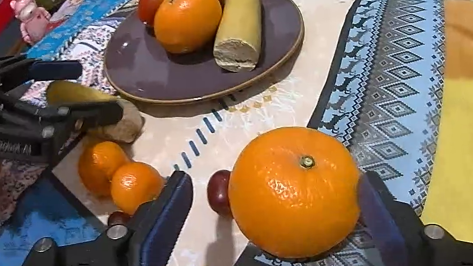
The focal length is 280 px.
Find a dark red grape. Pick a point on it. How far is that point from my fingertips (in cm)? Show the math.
Where the fingertips would meet: pixel (275, 184), depth ≈ 12.9 cm
Dark red grape: pixel (219, 192), depth ≈ 14.8 cm
Forward = object depth - fingertip depth = 14.8 - 12.9 = 1.9 cm
Right of the fingertips ≈ -3.1 cm
Down from the fingertips ≈ 1.0 cm
Total distance = sqrt(forward^2 + right^2 + down^2) = sqrt(1.9^2 + (-3.1)^2 + 1.0^2) = 3.8 cm
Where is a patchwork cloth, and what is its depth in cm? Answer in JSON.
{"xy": [371, 13], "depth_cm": 22.6}
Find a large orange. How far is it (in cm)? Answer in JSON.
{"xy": [295, 192], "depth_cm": 11.3}
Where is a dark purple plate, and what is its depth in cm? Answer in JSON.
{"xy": [147, 75], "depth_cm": 22.5}
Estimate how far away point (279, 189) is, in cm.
11.5
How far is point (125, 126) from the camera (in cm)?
18.2
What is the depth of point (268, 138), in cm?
13.4
